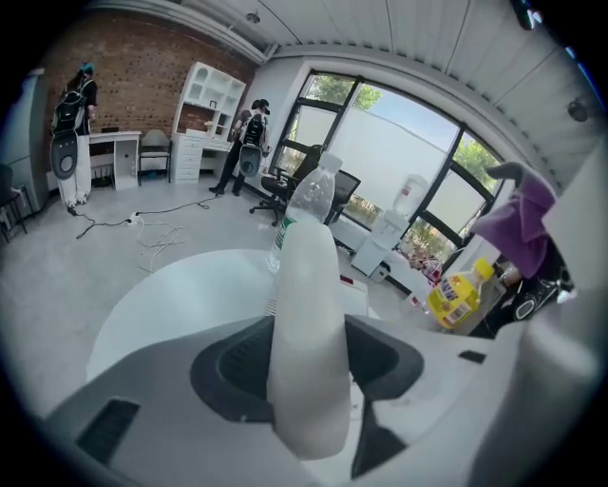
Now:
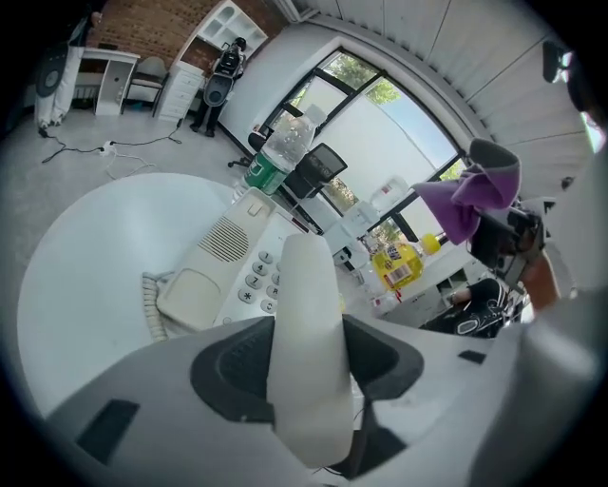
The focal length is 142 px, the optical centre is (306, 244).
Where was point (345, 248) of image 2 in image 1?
[382, 263]
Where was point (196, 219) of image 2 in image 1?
[241, 299]
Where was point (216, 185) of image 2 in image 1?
[249, 254]
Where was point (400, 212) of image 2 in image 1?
[426, 209]
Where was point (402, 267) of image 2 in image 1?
[461, 306]
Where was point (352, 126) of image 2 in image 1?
[352, 140]
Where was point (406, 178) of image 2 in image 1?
[421, 173]
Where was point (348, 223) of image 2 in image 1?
[378, 236]
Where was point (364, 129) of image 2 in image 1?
[364, 140]
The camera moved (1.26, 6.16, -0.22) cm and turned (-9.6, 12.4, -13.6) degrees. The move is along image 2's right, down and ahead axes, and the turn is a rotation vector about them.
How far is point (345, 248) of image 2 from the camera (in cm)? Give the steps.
In image 1: (382, 263)
Lens distortion: small
Corrected for the turn = (382, 263) rotated by (9.6, -12.4, 13.6) degrees = (342, 251)
Disparity in x = 342 - 345 = -3 px, too small to triangulate
Depth ≈ 206.6 cm
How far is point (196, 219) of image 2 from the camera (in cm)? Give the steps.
In image 1: (241, 299)
Lens distortion: too large to triangulate
Depth ≈ 19.0 cm
